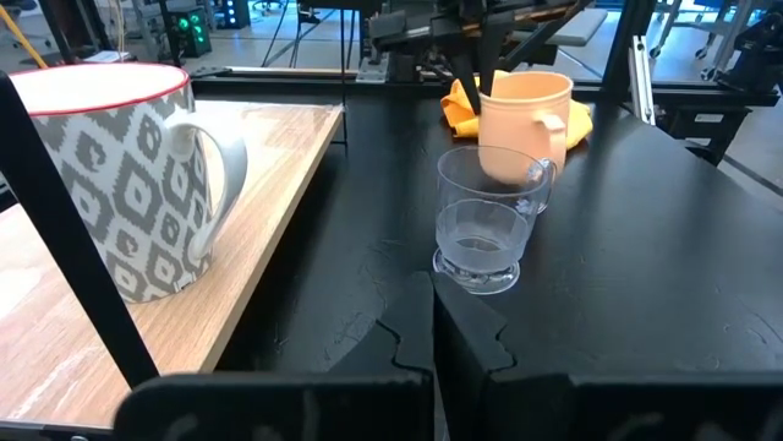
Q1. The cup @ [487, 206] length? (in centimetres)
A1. Somewhere around 10.7 centimetres.

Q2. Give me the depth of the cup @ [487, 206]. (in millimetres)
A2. 253 millimetres from the camera.

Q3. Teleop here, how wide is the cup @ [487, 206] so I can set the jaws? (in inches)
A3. 2.6 inches, roughly.

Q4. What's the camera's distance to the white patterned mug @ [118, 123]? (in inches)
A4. It's roughly 6.1 inches from the lens.

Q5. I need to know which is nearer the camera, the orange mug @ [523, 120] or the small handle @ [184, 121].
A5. It's the small handle.

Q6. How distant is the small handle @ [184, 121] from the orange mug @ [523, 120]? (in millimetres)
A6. Roughly 277 millimetres in a straight line.

